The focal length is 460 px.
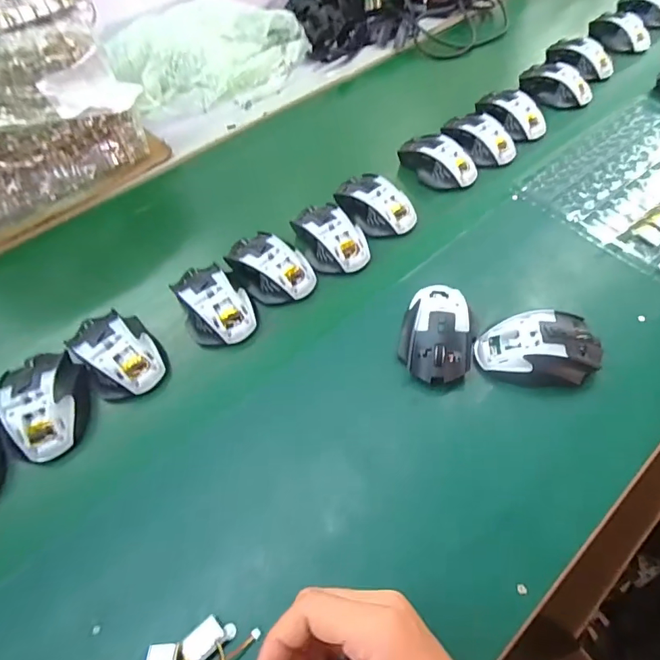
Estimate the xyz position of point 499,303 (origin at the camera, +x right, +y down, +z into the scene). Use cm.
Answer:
(19.0, -2.9, 49.6)

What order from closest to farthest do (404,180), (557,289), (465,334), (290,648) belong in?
(290,648) < (465,334) < (557,289) < (404,180)

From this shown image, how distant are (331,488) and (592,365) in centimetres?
26.3

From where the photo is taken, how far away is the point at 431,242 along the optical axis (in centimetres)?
56.3

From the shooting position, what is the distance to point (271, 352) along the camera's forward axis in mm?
495

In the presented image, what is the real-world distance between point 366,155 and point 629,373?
116.1 centimetres

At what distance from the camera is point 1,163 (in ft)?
1.947

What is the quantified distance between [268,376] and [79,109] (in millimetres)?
412

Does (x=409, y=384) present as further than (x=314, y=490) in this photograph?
Yes

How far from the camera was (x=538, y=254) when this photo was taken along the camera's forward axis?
525 millimetres

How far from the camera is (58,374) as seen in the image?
48.3 centimetres

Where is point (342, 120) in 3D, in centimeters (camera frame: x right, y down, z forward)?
(4.5, -59.4, 133.1)

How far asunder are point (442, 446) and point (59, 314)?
61.5cm

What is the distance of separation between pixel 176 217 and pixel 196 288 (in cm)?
40.4

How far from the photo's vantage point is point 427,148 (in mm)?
606

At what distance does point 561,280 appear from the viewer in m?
0.499

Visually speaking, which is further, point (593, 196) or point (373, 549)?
point (593, 196)

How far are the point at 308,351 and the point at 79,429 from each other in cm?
23.3

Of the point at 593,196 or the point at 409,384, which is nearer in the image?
the point at 409,384

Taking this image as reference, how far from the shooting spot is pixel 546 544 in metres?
0.398

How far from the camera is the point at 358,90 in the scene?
130.3 centimetres

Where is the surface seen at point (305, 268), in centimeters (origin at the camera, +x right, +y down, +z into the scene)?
(-2.4, -7.0, 54.0)

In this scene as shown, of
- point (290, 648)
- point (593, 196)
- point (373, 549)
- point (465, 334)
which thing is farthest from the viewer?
point (593, 196)
